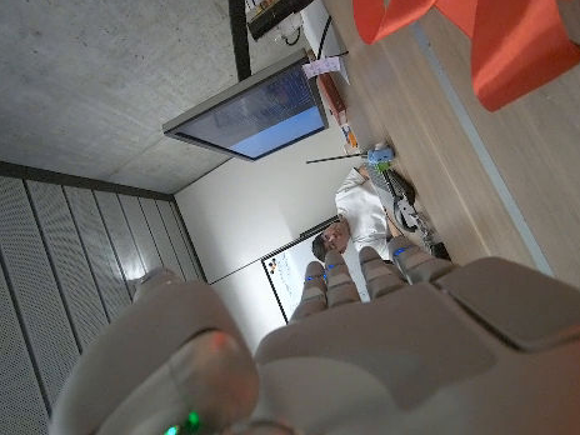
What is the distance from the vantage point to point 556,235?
217 millimetres

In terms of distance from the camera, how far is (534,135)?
19.7cm

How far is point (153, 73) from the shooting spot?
1.35 metres

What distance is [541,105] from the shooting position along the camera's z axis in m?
0.18

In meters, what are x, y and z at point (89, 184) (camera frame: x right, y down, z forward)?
(-1.345, -0.200, 1.815)

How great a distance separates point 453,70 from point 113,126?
173.7 centimetres

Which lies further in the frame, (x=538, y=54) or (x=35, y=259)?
(x=35, y=259)

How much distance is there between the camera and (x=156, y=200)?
2426 millimetres

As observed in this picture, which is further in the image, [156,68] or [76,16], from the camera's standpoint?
[156,68]

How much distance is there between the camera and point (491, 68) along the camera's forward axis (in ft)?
0.52

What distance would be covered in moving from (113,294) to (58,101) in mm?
981

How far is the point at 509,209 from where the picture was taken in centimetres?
26.2

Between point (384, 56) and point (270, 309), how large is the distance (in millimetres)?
2261

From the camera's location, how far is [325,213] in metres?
2.36

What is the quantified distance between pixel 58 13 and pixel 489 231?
52.89 inches

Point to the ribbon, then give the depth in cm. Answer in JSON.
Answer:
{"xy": [516, 53], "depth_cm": 14.9}

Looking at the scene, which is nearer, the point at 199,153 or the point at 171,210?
the point at 199,153

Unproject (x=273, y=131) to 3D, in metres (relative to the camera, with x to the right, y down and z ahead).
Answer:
(-0.062, -0.273, 0.987)
